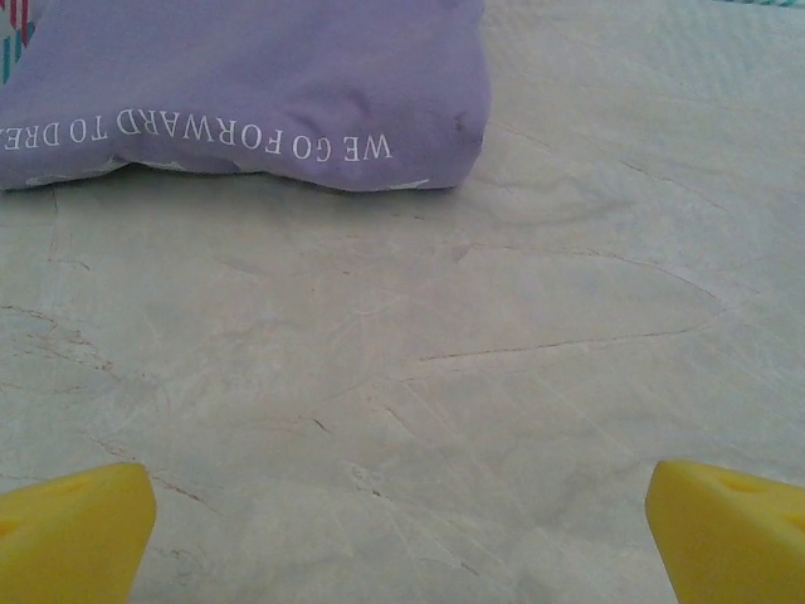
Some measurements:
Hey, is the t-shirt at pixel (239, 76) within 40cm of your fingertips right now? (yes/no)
Yes
